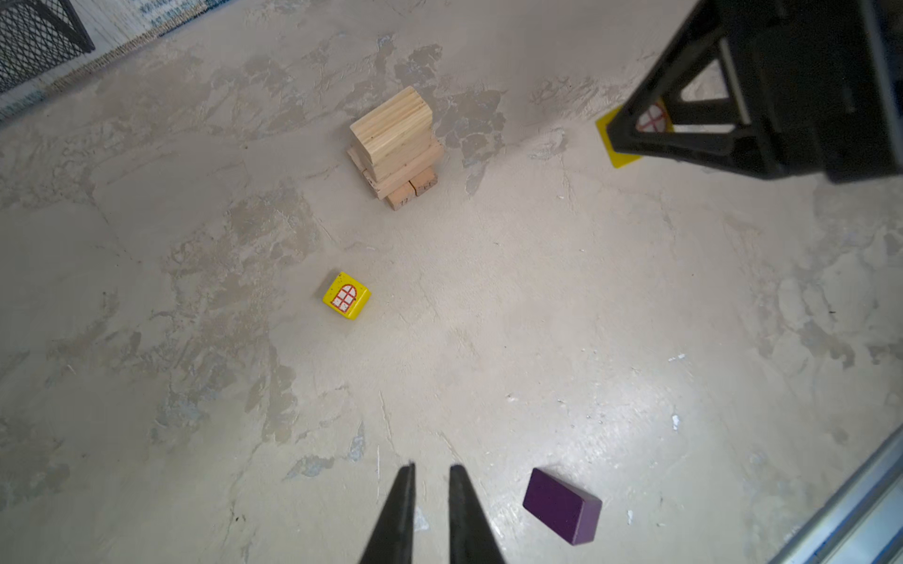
1. If the yellow cube located at x=346, y=296 were nudged slightly to the right in the image, would the gap between it and the purple block located at x=562, y=506 in the photo shrink?
[A] yes
[B] no
[A]
2. In the horizontal range covered by the yellow cube located at x=346, y=296 and the purple block located at x=562, y=506, is the purple block located at x=562, y=506 at the right or left end?
[A] left
[B] right
[B]
